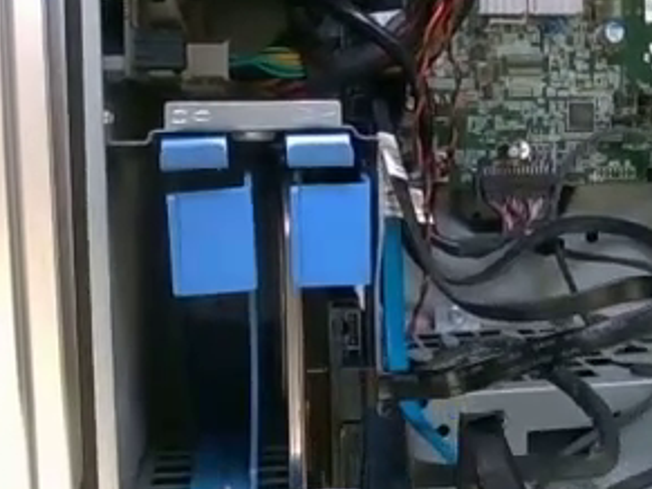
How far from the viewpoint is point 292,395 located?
0.238 m

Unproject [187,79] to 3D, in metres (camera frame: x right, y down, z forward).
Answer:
(-0.041, -0.049, 0.262)

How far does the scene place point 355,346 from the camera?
234 mm

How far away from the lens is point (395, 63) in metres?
0.308

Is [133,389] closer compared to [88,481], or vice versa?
[88,481]

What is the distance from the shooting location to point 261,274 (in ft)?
0.810

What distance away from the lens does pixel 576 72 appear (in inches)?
14.34

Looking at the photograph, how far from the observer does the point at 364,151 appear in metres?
0.225

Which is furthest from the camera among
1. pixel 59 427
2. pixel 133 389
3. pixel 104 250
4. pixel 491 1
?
pixel 59 427

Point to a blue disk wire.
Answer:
(395, 303)

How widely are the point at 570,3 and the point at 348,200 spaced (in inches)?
7.12

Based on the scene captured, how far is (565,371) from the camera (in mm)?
306

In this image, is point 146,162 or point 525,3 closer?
point 146,162

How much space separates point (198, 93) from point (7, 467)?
8.02 inches

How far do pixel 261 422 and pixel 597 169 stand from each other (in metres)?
0.188

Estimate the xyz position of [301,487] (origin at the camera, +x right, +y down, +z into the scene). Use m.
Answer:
(-0.006, 0.065, 0.242)

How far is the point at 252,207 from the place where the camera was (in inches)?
9.12

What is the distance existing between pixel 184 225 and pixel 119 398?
0.149 feet
